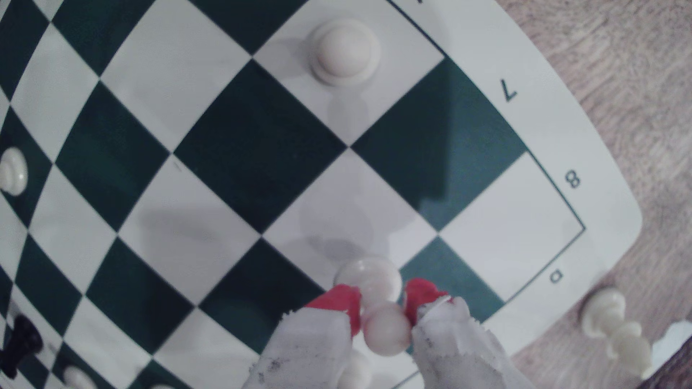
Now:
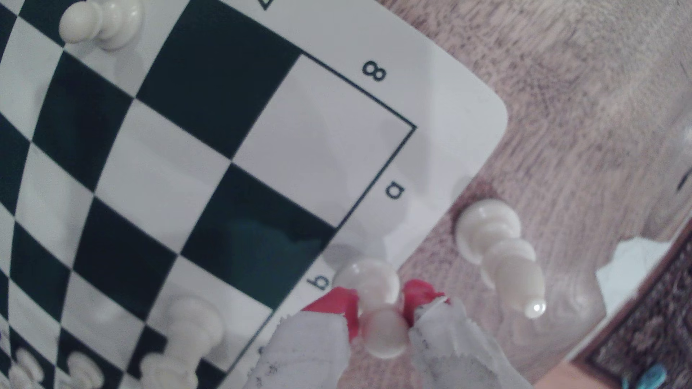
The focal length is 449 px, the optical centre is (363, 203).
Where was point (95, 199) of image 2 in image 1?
[261, 239]
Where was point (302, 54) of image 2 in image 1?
[526, 152]
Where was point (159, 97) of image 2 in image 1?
[377, 153]
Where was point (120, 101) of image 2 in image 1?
[329, 145]
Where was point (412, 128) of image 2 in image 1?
[583, 229]
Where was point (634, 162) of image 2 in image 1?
out of view
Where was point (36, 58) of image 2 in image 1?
[196, 51]
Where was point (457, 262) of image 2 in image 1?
[574, 334]
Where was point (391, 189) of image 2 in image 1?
[554, 275]
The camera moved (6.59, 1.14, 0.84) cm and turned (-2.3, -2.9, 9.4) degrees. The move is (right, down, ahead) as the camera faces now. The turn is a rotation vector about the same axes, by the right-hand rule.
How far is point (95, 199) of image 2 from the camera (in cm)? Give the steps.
Same point in image 1: (261, 239)
Lens distortion: too large to triangulate
Depth: about 12.1 cm
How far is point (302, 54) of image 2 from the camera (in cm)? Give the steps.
Same point in image 1: (526, 152)
Lens distortion: too large to triangulate
Depth: about 11.0 cm
